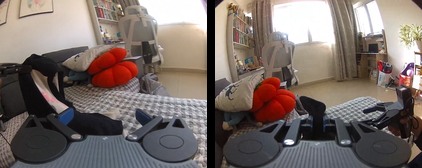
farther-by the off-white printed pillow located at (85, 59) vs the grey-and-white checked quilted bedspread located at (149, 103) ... 0.341 m
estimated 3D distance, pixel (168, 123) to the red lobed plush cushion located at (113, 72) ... 0.569 m
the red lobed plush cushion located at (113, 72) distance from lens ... 0.618 m
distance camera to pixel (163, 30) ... 1.556 m
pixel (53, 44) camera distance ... 0.986 m
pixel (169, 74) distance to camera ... 1.637 m
